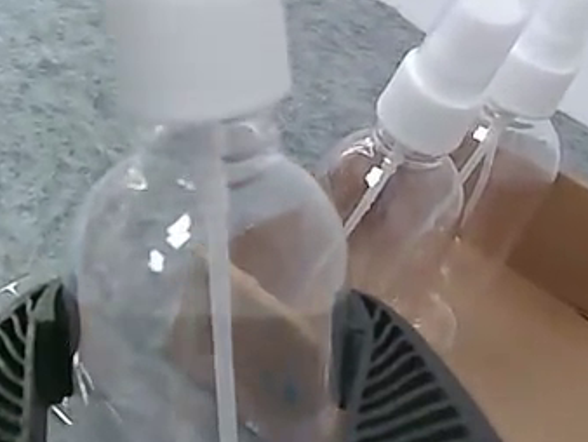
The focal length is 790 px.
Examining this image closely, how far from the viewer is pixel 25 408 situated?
0.10m

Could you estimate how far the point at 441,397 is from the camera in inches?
3.99

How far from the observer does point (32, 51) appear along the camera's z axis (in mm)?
349

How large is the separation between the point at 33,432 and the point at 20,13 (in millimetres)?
317

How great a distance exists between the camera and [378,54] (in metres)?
0.46

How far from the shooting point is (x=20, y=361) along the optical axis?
0.10m

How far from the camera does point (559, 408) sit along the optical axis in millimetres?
283

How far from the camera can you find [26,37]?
35.6cm

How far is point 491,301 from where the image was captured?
12.14 inches

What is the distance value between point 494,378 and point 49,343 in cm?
20.0

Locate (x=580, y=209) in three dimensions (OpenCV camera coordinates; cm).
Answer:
(10.6, -0.5, 31.4)

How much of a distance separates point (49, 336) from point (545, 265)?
0.24 m

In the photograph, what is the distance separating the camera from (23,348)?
0.11 m

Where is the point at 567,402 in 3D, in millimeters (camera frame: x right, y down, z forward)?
(90, 60, 286)

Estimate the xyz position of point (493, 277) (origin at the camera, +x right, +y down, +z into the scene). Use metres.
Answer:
(0.075, 0.021, 0.318)
